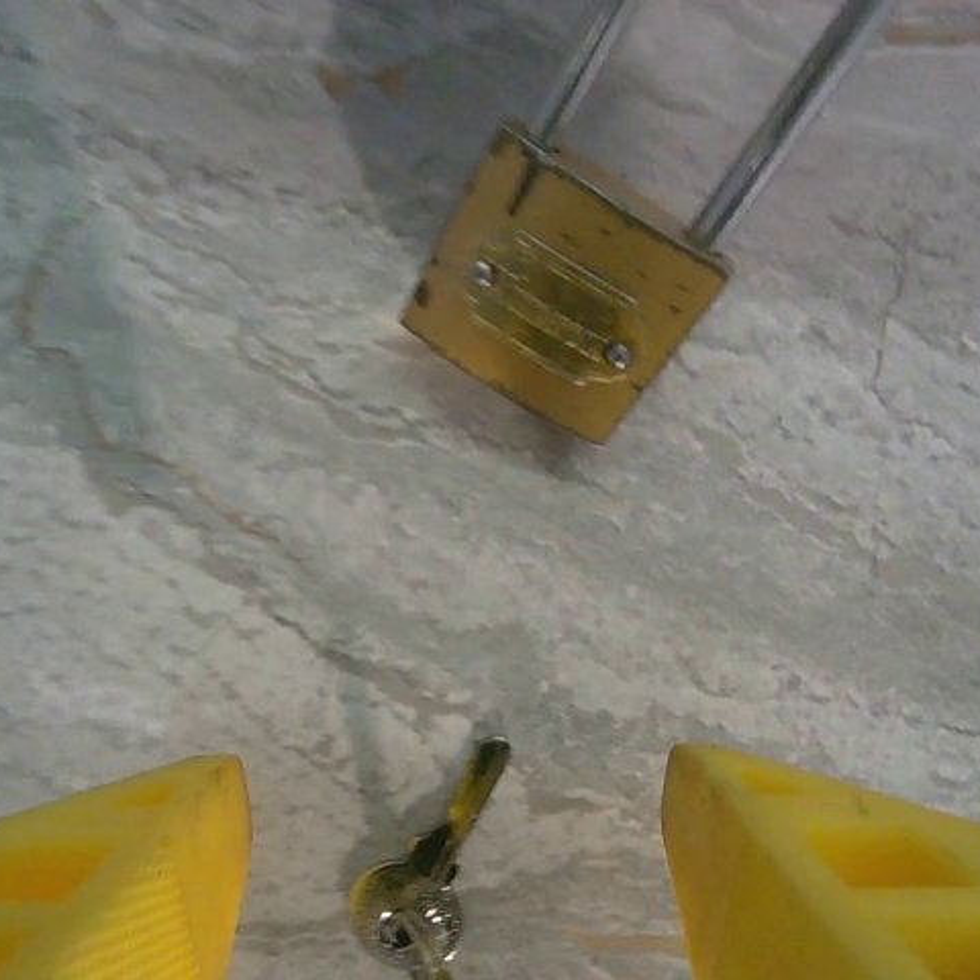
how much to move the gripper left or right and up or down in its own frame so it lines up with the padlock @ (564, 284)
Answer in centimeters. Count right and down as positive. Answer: 1.2, -5.5
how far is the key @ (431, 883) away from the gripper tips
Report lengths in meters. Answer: 0.023
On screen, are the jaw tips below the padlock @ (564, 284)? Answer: yes
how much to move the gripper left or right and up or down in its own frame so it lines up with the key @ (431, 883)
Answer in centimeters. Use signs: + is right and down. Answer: -0.3, 2.2
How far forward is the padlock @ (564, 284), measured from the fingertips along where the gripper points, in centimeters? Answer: 1.9
